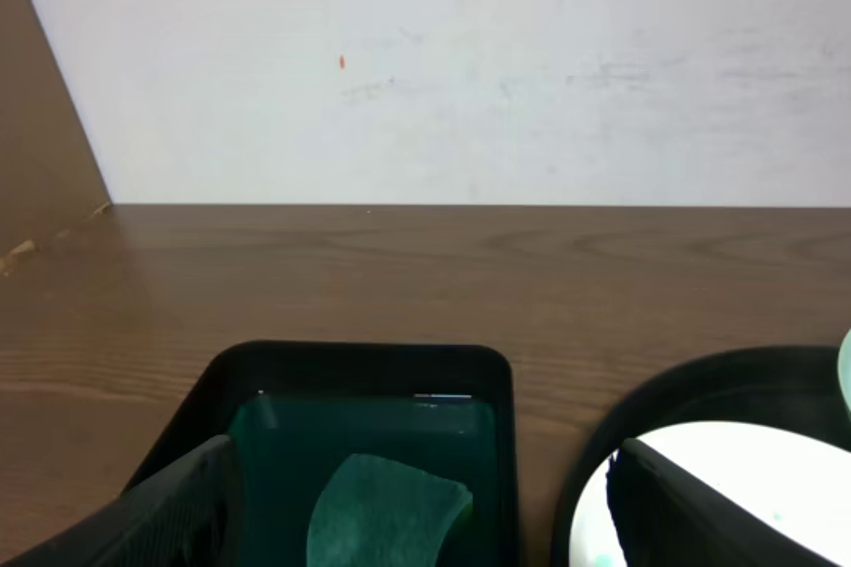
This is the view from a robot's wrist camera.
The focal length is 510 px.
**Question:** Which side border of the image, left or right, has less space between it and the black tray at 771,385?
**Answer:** right

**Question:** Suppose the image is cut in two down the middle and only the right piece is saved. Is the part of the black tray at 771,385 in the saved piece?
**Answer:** yes

